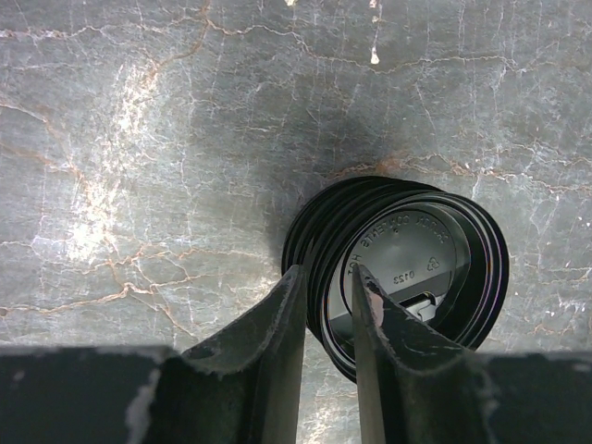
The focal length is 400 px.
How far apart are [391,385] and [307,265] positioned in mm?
116

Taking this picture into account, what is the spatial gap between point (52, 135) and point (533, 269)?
0.298 m

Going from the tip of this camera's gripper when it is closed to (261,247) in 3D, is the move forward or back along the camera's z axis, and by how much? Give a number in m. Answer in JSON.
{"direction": "forward", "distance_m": 0.072}

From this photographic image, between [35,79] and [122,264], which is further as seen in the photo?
[122,264]

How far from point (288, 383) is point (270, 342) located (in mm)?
18

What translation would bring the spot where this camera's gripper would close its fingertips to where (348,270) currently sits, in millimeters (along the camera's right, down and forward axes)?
(9, 1, 12)

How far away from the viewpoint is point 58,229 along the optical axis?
196mm

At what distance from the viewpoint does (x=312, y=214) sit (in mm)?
194

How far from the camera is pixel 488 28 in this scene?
203mm

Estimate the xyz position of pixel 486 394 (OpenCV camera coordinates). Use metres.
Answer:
(0.015, 0.014, 0.031)

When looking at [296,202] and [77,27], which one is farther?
[296,202]

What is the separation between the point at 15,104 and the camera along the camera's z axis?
0.574 ft

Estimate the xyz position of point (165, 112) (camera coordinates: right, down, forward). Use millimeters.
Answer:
(-59, -50, 187)

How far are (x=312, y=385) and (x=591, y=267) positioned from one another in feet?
0.749

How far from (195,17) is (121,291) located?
138 millimetres

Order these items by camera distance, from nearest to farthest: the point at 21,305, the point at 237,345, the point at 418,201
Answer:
the point at 237,345 → the point at 418,201 → the point at 21,305

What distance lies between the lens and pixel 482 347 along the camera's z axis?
289mm

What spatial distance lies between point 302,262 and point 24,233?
12.8cm

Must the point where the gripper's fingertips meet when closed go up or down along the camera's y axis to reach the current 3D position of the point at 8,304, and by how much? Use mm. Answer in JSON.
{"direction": "down", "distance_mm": 21}

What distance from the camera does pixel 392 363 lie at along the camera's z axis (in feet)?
0.204

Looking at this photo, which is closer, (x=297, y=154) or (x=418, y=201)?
(x=418, y=201)

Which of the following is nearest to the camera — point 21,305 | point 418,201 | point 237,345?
point 237,345

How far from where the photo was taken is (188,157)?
0.197 meters

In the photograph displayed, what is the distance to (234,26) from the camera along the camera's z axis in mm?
180

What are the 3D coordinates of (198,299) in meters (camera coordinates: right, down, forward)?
(-0.053, 0.042, 0.224)

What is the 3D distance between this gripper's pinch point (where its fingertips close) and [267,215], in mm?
75

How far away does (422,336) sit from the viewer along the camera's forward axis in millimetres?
81
